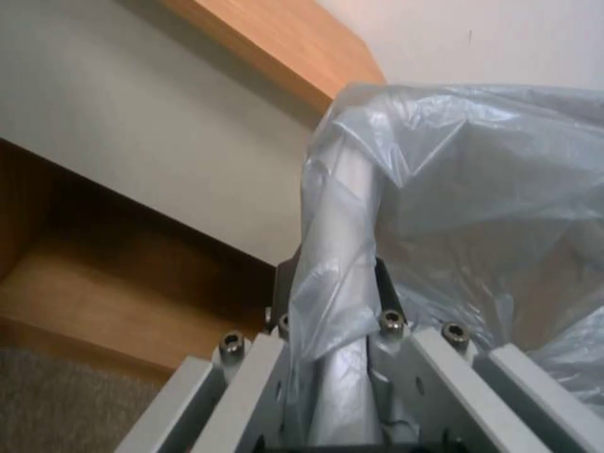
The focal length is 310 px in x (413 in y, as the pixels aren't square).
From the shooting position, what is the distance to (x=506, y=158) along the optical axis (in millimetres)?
148

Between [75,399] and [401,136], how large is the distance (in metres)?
0.497

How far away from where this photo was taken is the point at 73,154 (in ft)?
0.935

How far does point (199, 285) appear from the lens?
1.777 feet

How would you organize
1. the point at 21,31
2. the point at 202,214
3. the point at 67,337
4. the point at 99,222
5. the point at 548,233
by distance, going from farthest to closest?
the point at 99,222 > the point at 67,337 > the point at 202,214 > the point at 21,31 > the point at 548,233

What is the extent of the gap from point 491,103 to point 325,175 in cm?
8.4

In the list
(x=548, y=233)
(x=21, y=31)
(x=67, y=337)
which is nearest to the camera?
(x=548, y=233)

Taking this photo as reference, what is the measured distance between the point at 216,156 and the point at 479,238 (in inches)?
8.92

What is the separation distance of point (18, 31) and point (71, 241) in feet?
0.964

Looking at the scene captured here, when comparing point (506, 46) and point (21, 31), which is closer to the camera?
point (21, 31)

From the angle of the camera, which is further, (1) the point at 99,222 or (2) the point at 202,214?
(1) the point at 99,222

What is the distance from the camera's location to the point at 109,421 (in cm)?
42.3

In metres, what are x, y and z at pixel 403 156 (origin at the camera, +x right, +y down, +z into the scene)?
(0.047, -0.025, 0.140)

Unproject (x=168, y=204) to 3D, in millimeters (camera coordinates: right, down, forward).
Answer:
(-138, -21, 319)

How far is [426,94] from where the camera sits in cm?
14.1

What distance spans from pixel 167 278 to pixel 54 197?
0.633ft

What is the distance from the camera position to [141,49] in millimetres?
243

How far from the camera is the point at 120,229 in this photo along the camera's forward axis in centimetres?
51.4

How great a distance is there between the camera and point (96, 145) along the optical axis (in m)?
0.282

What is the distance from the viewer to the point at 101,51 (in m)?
0.242

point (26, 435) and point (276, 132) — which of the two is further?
point (26, 435)

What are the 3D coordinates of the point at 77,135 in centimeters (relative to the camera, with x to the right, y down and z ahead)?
(-20.4, -6.6, 27.6)

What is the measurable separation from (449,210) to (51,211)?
0.555 m
